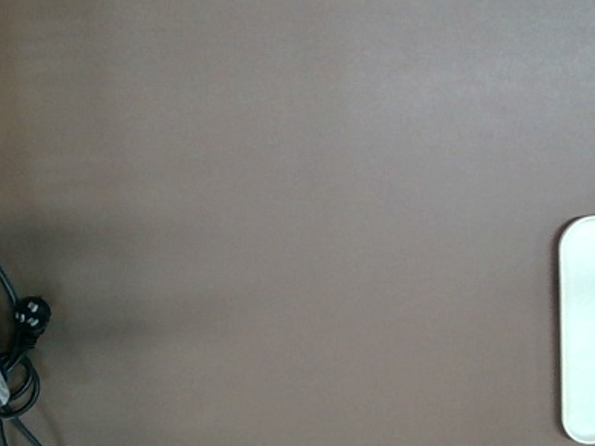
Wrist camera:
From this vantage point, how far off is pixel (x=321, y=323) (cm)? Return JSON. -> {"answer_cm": 62.5}
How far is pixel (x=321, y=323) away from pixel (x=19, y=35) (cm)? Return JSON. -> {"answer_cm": 41.2}
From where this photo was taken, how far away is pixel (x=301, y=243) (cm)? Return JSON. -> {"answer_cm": 61.2}
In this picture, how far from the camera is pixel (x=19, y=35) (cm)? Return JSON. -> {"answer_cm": 57.8}
